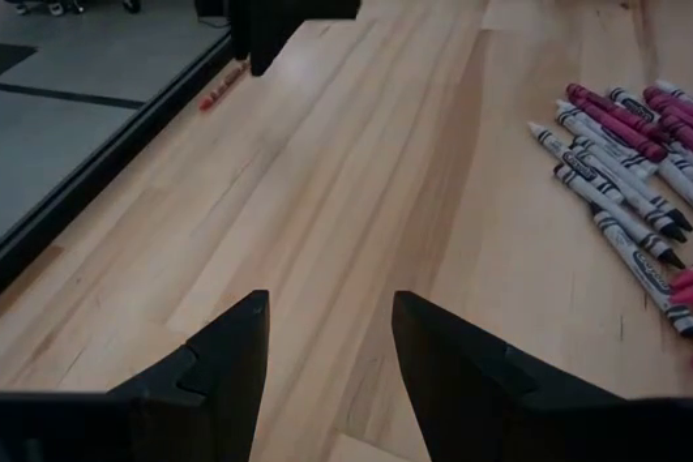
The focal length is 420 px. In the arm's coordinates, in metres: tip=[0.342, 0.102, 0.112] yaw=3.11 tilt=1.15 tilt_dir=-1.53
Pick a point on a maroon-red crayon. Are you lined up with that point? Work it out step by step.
Maroon-red crayon: at (654, 152)
Going straight down, the gripper lands at: (358, 460)
Offset right in the picture: about 0.204 m
Offset up in the picture: about 0.163 m
Picture right, in the arm's axes = (cos(yaw), sin(yaw)) = (cos(3.11), sin(3.11)) = (-1.000, 0.032)
Picture up, in the arm's axes = (-sin(yaw), cos(yaw)) = (-0.032, -1.000)
Move = offset right * picture right + offset up * picture up = 0.204 * (-1.000, 0.032) + 0.163 * (-0.032, -1.000) = (-0.209, -0.156) m
New position = tip + move = (0.342, 0.102) + (-0.209, -0.156) = (0.133, -0.054) m
Length of the move = sqrt((-0.209)^2 + (-0.156)^2) = 0.261 m
Lined up (within 0.02 m)? 0.261 >= 0.02, so no
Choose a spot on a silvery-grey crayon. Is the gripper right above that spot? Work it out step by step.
Silvery-grey crayon: at (637, 230)
Going straight down, the gripper lands at: (358, 460)
Offset right in the picture: about 0.170 m
Offset up in the picture: about 0.108 m
Picture right, in the arm's axes = (cos(yaw), sin(yaw)) = (cos(3.11), sin(3.11)) = (-1.000, 0.032)
Picture up, in the arm's axes = (-sin(yaw), cos(yaw)) = (-0.032, -1.000)
Move = offset right * picture right + offset up * picture up = 0.170 * (-1.000, 0.032) + 0.108 * (-0.032, -1.000) = (-0.173, -0.103) m
New position = tip + move = (0.342, 0.102) + (-0.173, -0.103) = (0.169, -0.001) m
Length of the move = sqrt((-0.173)^2 + (-0.103)^2) = 0.201 m
Lined up (within 0.02 m)? 0.201 >= 0.02, so no
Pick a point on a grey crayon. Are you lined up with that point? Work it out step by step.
Grey crayon: at (550, 142)
Going straight down, the gripper lands at: (358, 460)
Offset right in the picture: about 0.156 m
Offset up in the picture: about 0.195 m
Picture right, in the arm's axes = (cos(yaw), sin(yaw)) = (cos(3.11), sin(3.11)) = (-1.000, 0.032)
Picture up, in the arm's axes = (-sin(yaw), cos(yaw)) = (-0.032, -1.000)
Move = offset right * picture right + offset up * picture up = 0.156 * (-1.000, 0.032) + 0.195 * (-0.032, -1.000) = (-0.162, -0.190) m
New position = tip + move = (0.342, 0.102) + (-0.162, -0.190) = (0.180, -0.088) m
Length of the move = sqrt((-0.162)^2 + (-0.190)^2) = 0.250 m
Lined up (within 0.02 m)? 0.250 >= 0.02, so no
